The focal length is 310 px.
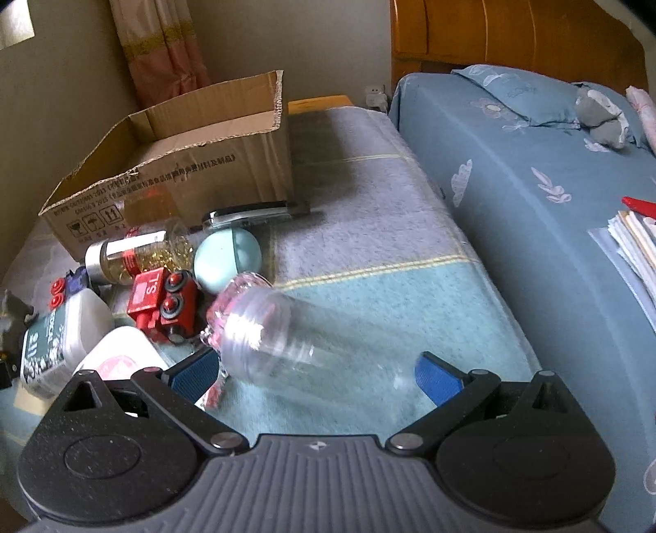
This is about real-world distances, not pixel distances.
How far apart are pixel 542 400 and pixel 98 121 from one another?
950 mm

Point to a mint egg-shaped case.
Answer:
[226,258]

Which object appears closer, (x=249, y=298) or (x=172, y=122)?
(x=249, y=298)

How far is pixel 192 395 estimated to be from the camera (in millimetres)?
102

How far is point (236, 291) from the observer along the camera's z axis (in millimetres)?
180

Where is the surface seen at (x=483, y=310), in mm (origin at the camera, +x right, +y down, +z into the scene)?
(111, 20, 185)

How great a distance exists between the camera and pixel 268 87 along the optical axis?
1.207ft

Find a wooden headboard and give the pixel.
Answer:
(512,37)

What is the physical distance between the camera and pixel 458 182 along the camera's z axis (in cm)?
65.6

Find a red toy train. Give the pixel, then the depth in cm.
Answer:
[164,304], 17.4 cm

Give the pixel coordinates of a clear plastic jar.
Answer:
(295, 339)

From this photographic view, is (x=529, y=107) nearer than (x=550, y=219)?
No

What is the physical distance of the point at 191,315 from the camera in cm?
18.8

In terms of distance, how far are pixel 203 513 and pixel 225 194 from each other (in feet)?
0.754

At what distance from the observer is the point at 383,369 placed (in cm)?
17.0

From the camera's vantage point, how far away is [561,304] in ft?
1.182

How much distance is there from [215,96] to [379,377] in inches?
16.51

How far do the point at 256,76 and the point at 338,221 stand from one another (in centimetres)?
27.9

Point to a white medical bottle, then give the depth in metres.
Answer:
[62, 328], 0.156 metres

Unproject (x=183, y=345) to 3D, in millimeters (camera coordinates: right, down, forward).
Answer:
(-92, 43, 190)

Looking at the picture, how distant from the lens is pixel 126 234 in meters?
0.201

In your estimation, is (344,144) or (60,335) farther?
(344,144)
